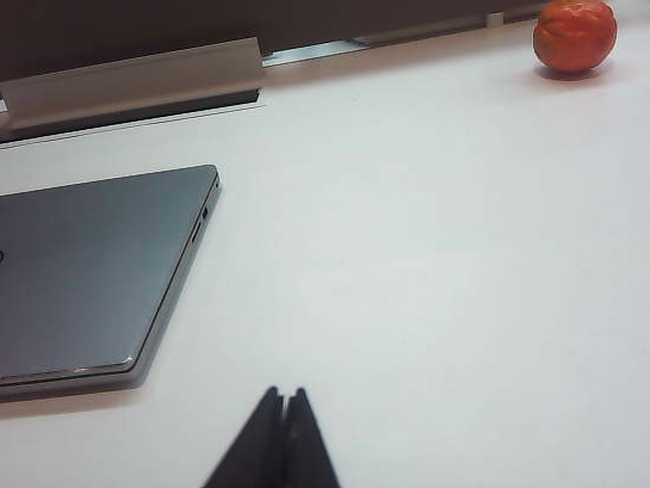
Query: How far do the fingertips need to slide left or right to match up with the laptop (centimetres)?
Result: 18.0 cm to the left
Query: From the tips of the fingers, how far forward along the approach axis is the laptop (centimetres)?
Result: About 22.4 cm
